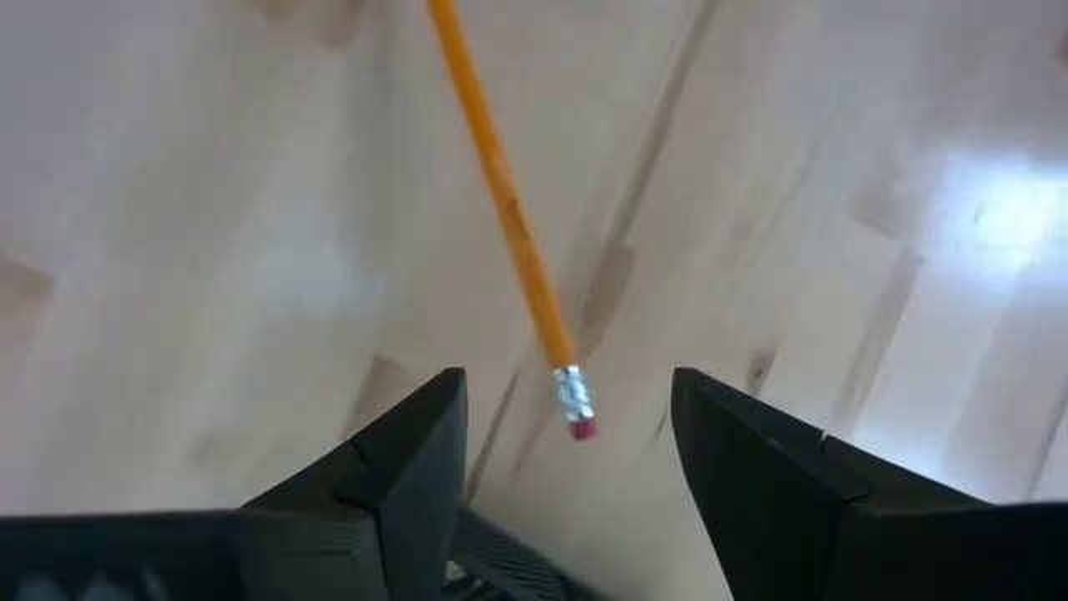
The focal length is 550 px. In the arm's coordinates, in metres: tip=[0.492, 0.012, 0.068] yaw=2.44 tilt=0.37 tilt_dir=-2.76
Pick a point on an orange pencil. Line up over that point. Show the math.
Orange pencil: pixel (543, 306)
Going straight down, the gripper lands at: (525, 347)
Error right in the picture ≈ 0.005 m
Error up in the picture ≈ 0.014 m
Picture right, in the arm's axes = (cos(yaw), sin(yaw)) = (cos(2.44), sin(2.44)) = (-0.764, 0.645)
Picture up, in the arm's axes = (-sin(yaw), cos(yaw)) = (-0.645, -0.764)
Move = error right · picture right + error up · picture up = 0.005 · (-0.764, 0.645) + 0.014 · (-0.645, -0.764) = (-0.013, -0.007) m
New position = tip + move = (0.492, 0.012) + (-0.013, -0.007) = (0.479, 0.005) m
Length of the move = √((-0.013)² + (-0.007)²) = 0.015 m
Lined up before the move (within 0.02 m)? 0.015 < 0.02, so yes
